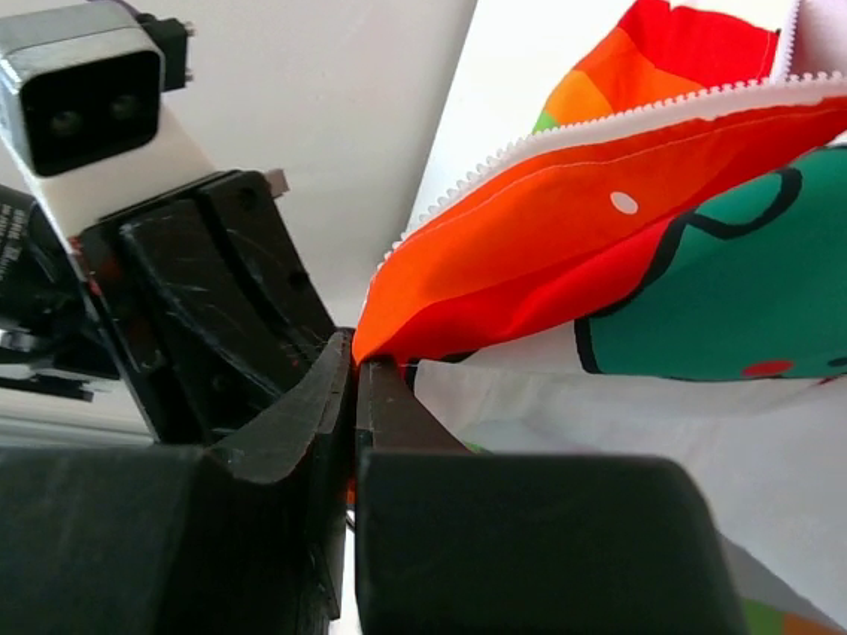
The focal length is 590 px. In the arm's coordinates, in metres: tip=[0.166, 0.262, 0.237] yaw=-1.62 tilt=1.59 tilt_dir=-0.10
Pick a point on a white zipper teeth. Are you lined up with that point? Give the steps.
White zipper teeth: pixel (709, 105)
Where the gripper would land if it went straight down: right of the image
Gap right in the image ~ 0.075 m, ignoring height (the point only appears left of the landing spot because of the viewpoint)
Gap up in the image ~ 0.038 m
Image right, in the arm's axes = (cos(yaw), sin(yaw)) = (cos(-1.62), sin(-1.62)) = (-0.049, -0.999)
Image up, in the arm's axes = (-sin(yaw), cos(yaw)) = (0.999, -0.049)
Move = gap right * image right + gap up * image up = 0.075 * (-0.049, -0.999) + 0.038 * (0.999, -0.049) = (0.034, -0.077) m
New position = tip + move = (0.166, 0.262) + (0.034, -0.077) = (0.200, 0.185) m
Length of the move = sqrt(0.034**2 + (-0.077)**2) = 0.084 m
Lined up (within 0.02 m)? 0.084 >= 0.02, so no
